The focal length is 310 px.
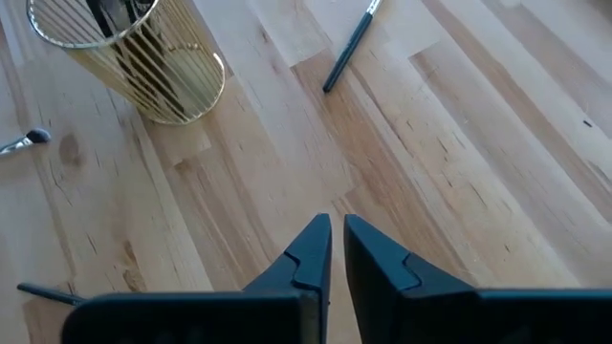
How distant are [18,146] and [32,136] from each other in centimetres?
1.7

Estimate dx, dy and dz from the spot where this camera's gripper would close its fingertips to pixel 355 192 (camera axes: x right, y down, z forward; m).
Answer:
(0.022, -0.004, 0.126)

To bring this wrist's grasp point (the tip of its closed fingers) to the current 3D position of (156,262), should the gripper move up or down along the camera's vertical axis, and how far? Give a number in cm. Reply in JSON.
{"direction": "down", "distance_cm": 4.8}

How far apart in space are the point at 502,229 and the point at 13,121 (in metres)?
0.41

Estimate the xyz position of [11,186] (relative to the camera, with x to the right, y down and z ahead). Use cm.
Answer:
(-24.9, 1.2, 25.5)

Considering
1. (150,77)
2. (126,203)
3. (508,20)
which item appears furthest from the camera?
(508,20)

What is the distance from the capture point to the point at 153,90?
222 millimetres

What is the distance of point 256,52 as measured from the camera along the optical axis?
0.28 meters

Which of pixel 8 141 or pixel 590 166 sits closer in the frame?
pixel 590 166

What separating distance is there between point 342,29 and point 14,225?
31.5 centimetres

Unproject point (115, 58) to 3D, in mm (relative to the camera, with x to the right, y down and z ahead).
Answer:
(-115, -66, 179)

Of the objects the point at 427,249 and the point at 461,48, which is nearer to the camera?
the point at 427,249

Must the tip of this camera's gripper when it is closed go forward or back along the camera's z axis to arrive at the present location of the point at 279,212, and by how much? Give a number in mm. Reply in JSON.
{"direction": "forward", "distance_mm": 126}

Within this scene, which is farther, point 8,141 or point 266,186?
point 8,141

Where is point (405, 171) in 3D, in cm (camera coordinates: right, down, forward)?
(7.1, -0.1, 23.7)

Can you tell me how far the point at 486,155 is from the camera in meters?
0.24

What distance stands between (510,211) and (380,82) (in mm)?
139

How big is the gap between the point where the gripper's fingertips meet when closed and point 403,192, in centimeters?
13.6

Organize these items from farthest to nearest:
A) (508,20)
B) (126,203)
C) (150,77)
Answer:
(508,20) → (126,203) → (150,77)

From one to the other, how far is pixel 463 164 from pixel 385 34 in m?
0.13

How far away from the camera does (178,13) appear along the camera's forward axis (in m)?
0.20

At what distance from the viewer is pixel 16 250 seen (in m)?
0.24

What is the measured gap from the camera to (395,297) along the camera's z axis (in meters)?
0.06

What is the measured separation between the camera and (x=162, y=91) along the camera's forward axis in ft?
0.74

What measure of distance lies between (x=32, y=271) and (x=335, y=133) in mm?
256

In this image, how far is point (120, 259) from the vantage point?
233 millimetres

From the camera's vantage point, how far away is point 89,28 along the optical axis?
0.700 feet
